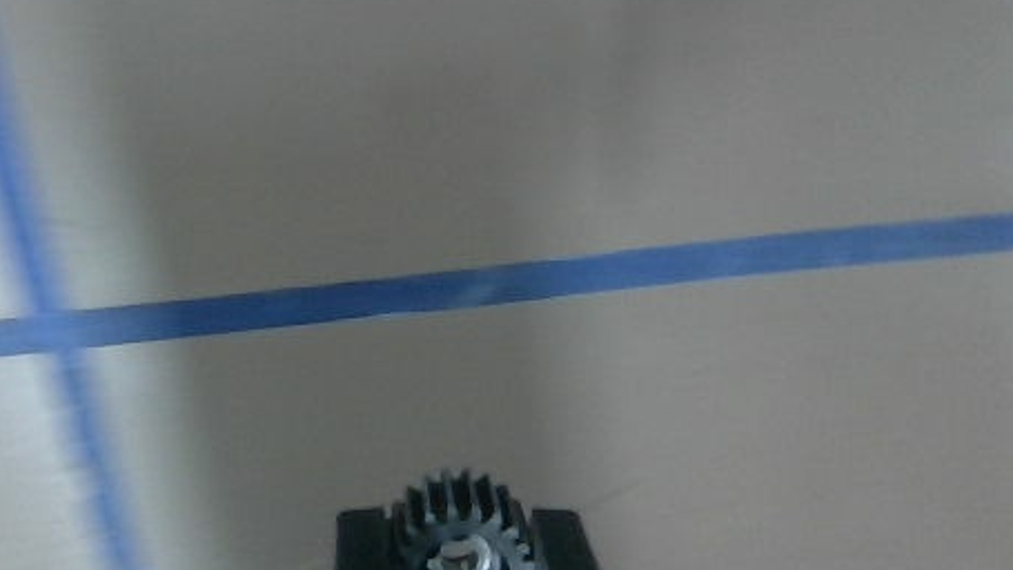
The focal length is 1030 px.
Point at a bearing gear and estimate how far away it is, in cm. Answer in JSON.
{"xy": [464, 562], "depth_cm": 14.6}
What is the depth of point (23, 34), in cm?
26.4
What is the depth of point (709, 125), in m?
0.273
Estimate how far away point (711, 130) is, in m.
0.273
